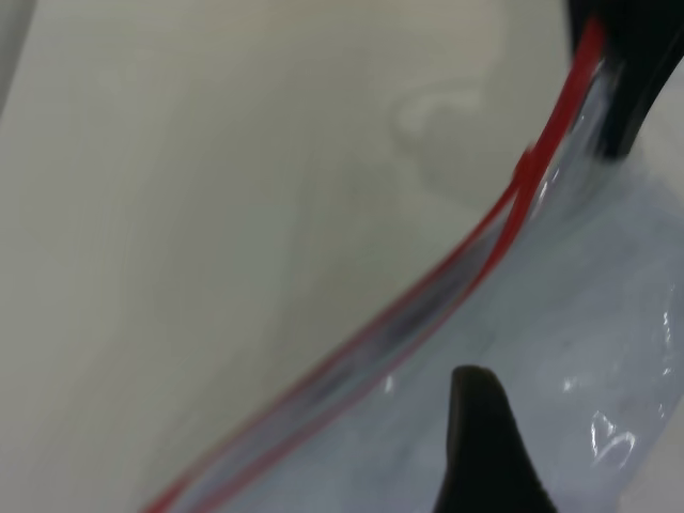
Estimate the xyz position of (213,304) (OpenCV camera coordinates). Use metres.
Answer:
(-0.084, 0.025, 0.406)

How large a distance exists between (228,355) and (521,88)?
245 mm

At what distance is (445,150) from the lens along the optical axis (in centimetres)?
41.0

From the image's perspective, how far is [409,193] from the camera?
1.333ft

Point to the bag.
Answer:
[609, 342]

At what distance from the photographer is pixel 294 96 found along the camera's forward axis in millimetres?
430

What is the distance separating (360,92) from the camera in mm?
425

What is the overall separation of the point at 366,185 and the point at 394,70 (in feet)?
0.262

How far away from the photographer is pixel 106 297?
0.416m

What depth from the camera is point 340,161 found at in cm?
41.7

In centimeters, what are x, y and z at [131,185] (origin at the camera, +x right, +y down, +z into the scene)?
(-14.2, -5.2, 42.9)

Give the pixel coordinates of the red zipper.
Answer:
[504, 237]

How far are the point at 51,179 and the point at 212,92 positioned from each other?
12.0cm

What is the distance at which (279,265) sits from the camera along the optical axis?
407 mm

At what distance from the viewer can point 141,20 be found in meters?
0.460

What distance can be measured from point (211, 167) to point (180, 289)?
81mm
